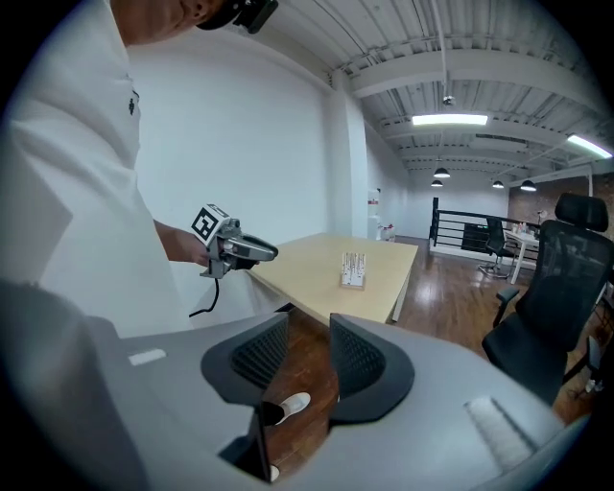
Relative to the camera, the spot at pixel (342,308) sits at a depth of 0.439 m.
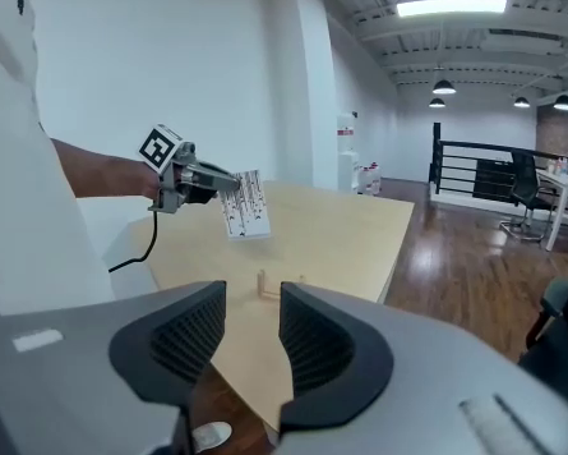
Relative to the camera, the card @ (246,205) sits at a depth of 0.353 m.
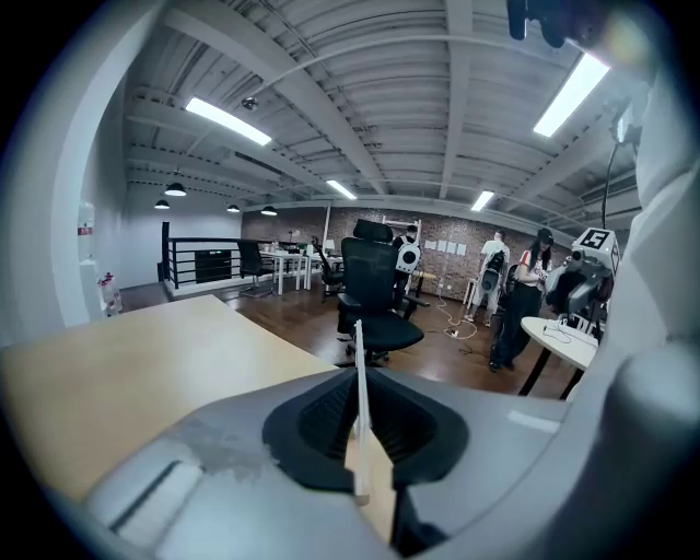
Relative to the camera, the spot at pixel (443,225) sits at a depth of 3.864 m.
